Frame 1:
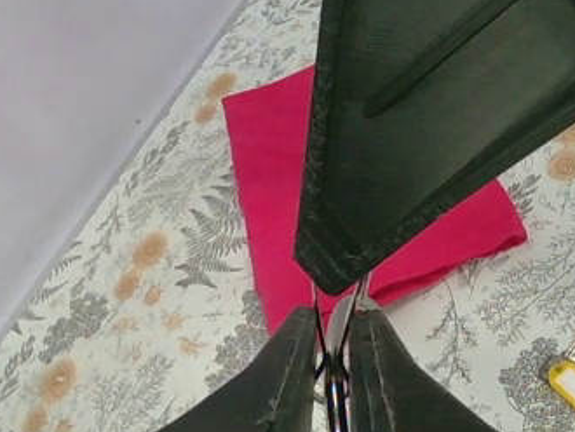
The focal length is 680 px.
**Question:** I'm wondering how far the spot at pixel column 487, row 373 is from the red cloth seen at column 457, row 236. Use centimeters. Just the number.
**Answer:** 10.6

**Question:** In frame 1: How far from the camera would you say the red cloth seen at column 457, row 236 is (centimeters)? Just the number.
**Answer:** 49.7

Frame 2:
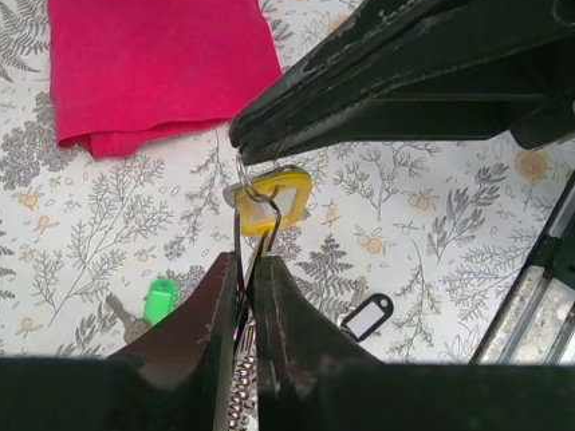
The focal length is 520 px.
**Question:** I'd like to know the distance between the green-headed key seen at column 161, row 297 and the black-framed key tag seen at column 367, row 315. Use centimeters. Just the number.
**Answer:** 16.5

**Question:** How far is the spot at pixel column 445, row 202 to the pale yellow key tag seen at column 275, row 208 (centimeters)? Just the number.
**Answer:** 33.3

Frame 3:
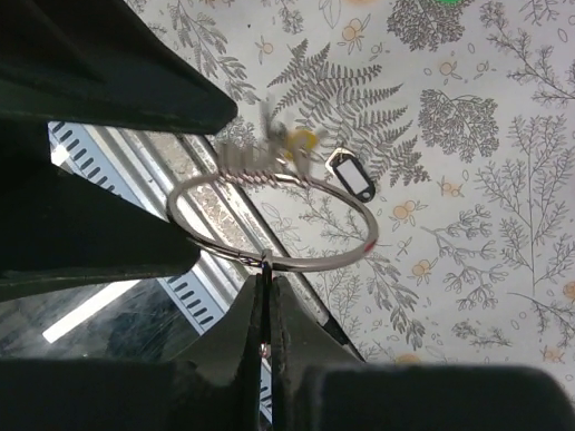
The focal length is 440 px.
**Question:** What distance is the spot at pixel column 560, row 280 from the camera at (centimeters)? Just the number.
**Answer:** 38.4

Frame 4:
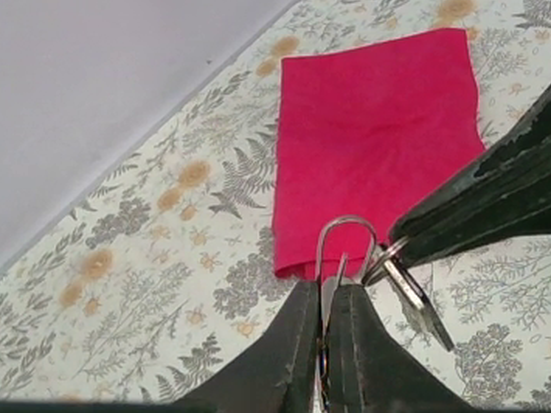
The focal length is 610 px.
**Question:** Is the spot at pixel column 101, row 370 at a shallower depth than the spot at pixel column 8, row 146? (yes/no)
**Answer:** yes

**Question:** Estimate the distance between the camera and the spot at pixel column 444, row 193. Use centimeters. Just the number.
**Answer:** 13.2

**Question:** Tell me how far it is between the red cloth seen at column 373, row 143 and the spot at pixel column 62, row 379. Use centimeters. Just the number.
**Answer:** 38.1

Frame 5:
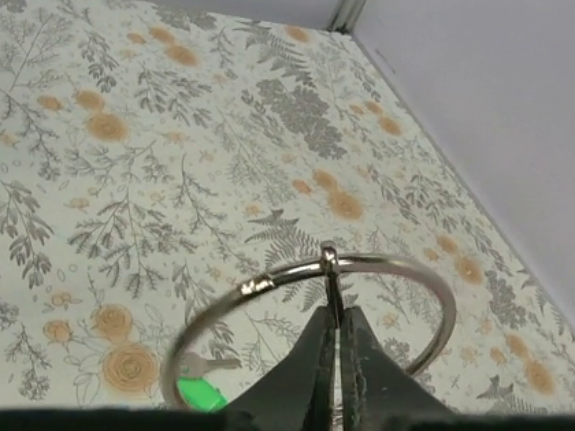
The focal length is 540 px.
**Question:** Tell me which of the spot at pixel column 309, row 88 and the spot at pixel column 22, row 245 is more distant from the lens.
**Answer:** spot at pixel column 309, row 88

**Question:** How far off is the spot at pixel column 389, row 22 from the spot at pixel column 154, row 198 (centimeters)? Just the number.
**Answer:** 57.3

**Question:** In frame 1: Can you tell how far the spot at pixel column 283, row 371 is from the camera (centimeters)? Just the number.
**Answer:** 10.2

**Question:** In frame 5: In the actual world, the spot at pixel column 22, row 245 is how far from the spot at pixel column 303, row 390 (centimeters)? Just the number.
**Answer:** 40.2

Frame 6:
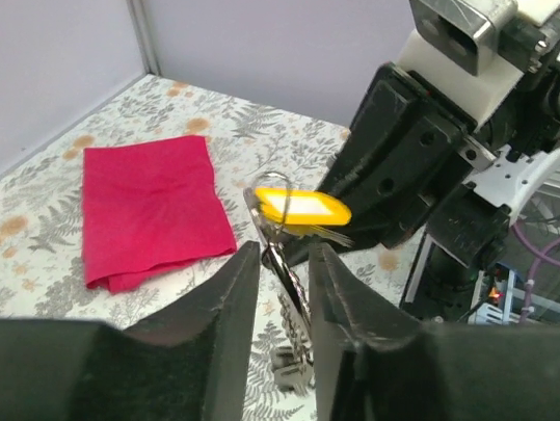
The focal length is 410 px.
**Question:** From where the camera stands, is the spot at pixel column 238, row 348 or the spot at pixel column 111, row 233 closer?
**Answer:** spot at pixel column 238, row 348

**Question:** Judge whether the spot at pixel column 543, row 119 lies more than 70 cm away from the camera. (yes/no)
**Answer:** no

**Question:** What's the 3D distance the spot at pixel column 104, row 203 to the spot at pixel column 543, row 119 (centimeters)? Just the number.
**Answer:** 60.0

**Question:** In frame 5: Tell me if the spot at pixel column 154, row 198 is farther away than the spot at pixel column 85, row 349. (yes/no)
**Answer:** yes

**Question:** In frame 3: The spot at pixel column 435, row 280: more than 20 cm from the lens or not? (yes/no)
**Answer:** yes

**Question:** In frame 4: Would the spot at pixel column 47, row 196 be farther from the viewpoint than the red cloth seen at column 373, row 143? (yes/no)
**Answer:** yes

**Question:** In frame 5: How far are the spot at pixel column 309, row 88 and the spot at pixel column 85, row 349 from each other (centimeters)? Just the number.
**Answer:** 49.2

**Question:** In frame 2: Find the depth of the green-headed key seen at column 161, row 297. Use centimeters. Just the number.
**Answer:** 41.7

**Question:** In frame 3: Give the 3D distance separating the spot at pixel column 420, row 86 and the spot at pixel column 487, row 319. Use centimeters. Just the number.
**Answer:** 22.0

